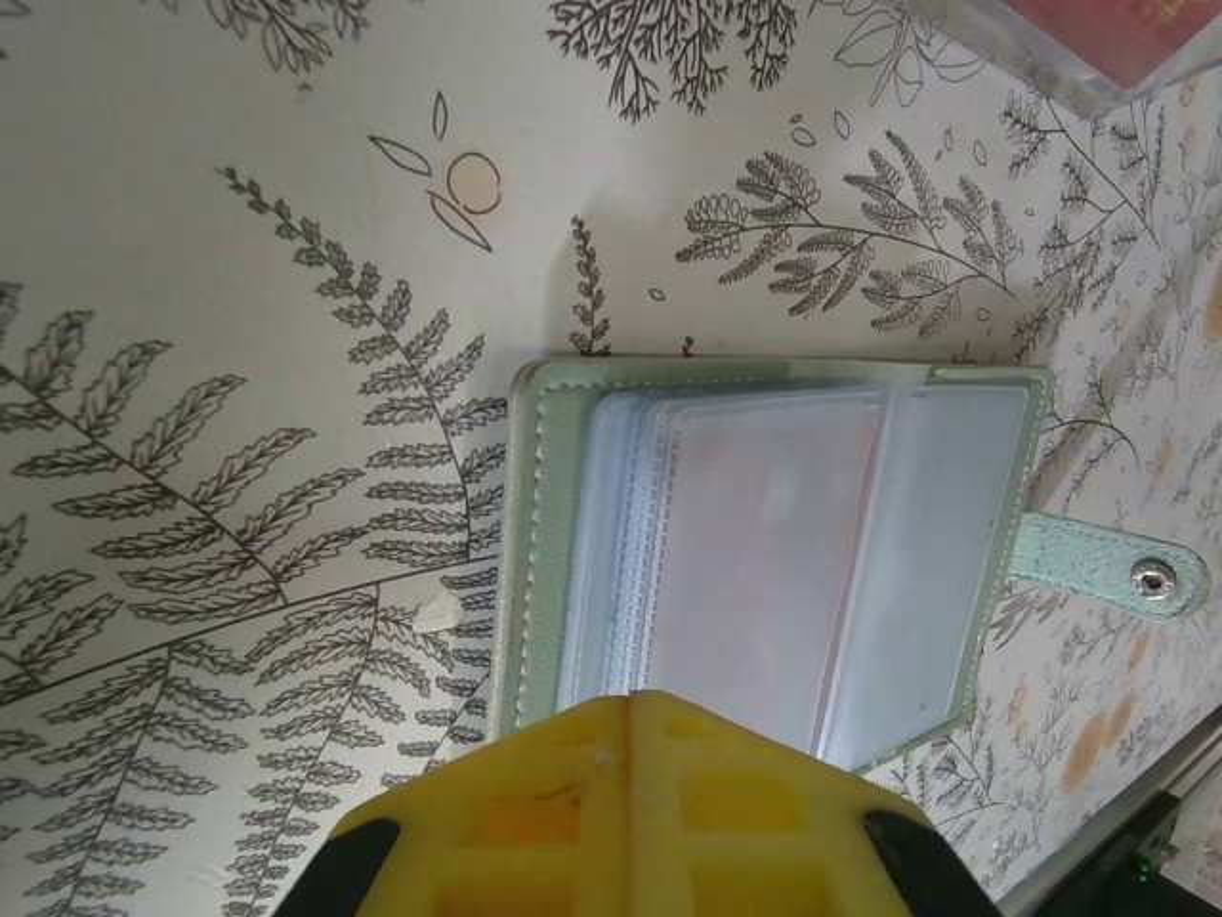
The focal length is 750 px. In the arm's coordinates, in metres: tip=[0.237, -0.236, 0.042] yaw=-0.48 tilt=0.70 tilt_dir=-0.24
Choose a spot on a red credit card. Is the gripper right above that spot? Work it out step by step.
Red credit card: pixel (1121, 37)
Spot straight below the gripper: (540, 661)
Offset right in the picture ≈ 0.138 m
Offset up in the picture ≈ 0.098 m
Picture right, in the arm's axes = (cos(yaw), sin(yaw)) = (cos(-0.48), sin(-0.48)) = (0.887, -0.462)
Picture up, in the arm's axes = (-sin(yaw), cos(yaw)) = (0.462, 0.887)
Move = offset right × picture right + offset up × picture up = 0.138 × (0.887, -0.462) + 0.098 × (0.462, 0.887) = (0.168, 0.023) m
New position = tip + move = (0.237, -0.236) + (0.168, 0.023) = (0.405, -0.213) m
Length of the move = √(0.168² + 0.023²) = 0.170 m
Lined up (within 0.02 m)? 0.170 ≥ 0.02, so no
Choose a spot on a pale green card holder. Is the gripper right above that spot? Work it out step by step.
Pale green card holder: pixel (1152, 577)
Spot straight below the gripper: (540, 661)
Offset right in the picture ≈ 0.174 m
Offset up in the picture ≈ -0.031 m, ignoring height (the point only appears above the landing spot because of the viewpoint)
Picture right, in the arm's axes = (cos(yaw), sin(yaw)) = (cos(-0.48), sin(-0.48)) = (0.887, -0.462)
Picture up, in the arm's axes = (-sin(yaw), cos(yaw)) = (0.462, 0.887)
Move = offset right × picture right + offset up × picture up = 0.174 × (0.887, -0.462) + (-0.031) × (0.462, 0.887) = (0.140, -0.108) m
New position = tip + move = (0.237, -0.236) + (0.140, -0.108) = (0.377, -0.344) m
Length of the move = √(0.140² + (-0.108)²) = 0.177 m
Lined up (within 0.02 m)? 0.177 ≥ 0.02, so no
